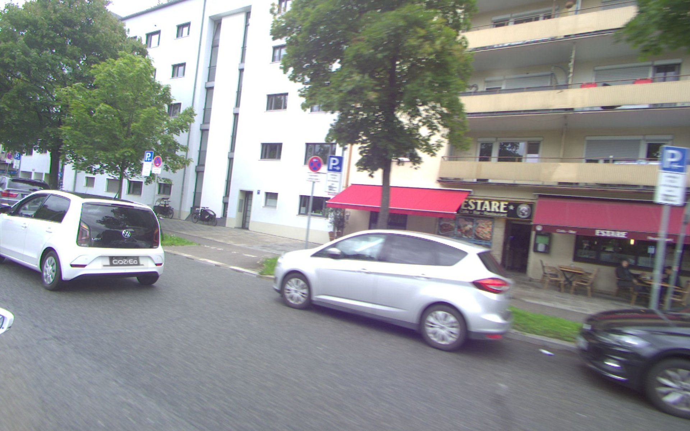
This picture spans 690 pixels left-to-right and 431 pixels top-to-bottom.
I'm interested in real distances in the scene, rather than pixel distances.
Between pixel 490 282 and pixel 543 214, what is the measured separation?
29.8 feet

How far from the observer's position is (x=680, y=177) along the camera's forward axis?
5.97 metres

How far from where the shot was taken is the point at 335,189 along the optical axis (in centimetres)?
935

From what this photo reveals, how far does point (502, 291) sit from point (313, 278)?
2.97 m

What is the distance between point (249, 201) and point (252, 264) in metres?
12.7

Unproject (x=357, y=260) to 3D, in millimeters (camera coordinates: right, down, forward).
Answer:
(186, 554, 5835)

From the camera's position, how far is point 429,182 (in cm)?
1631

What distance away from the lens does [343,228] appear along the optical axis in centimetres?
1829

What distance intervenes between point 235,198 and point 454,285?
64.3ft

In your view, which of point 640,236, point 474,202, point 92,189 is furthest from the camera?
point 92,189

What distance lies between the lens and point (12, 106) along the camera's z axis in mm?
19669

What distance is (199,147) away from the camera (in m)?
25.2

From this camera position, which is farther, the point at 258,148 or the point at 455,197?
the point at 258,148

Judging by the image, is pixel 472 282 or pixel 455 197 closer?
pixel 472 282

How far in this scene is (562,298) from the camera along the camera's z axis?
10515mm

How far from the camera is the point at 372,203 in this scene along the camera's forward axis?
1532 cm

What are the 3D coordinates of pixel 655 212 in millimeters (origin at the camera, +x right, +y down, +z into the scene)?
(10038, -410, 11534)

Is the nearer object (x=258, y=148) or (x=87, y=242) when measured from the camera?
(x=87, y=242)

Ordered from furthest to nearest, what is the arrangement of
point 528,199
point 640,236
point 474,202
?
point 474,202 > point 528,199 > point 640,236

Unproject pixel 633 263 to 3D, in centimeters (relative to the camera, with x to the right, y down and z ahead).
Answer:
(1014, 131, 1251)

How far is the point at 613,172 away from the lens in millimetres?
12495

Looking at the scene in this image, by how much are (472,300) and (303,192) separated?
1578 cm

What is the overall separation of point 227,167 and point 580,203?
19889mm
